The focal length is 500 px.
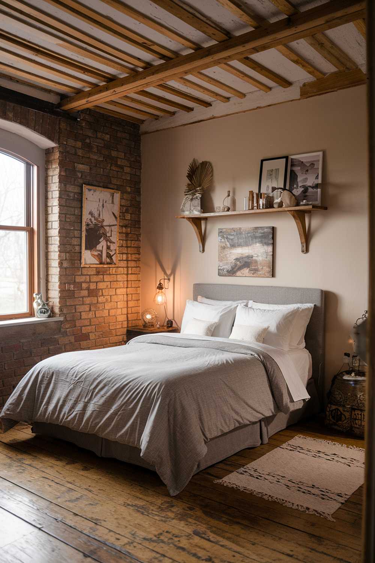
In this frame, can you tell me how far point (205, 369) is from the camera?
339 centimetres

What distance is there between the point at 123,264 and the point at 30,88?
2.08 metres

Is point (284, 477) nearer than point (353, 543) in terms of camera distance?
No

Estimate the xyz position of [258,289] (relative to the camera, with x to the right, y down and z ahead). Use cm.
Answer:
(70, 8, 490)

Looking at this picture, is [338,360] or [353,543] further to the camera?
[338,360]

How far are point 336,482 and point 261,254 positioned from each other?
7.77 ft

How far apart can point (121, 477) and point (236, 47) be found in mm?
3030

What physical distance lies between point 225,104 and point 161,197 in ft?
4.17

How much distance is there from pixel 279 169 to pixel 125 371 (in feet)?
8.31

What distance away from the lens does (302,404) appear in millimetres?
3955

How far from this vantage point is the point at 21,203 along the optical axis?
498 cm

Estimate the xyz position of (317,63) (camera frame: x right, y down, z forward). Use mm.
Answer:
(1077, -1810, 4121)

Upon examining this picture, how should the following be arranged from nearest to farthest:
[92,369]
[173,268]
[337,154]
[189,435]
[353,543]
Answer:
[353,543], [189,435], [92,369], [337,154], [173,268]

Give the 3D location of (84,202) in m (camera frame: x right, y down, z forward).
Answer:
(-1.08, -0.83, 5.19)

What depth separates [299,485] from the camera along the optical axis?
3090 mm

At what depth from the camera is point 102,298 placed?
17.9ft

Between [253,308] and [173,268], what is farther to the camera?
[173,268]

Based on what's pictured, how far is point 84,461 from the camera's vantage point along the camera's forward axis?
345cm

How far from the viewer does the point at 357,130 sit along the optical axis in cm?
429

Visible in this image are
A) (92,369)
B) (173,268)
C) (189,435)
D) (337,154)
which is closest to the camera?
(189,435)

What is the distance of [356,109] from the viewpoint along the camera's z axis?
14.0 ft

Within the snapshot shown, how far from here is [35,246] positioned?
5.05m

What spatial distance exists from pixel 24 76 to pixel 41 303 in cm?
210
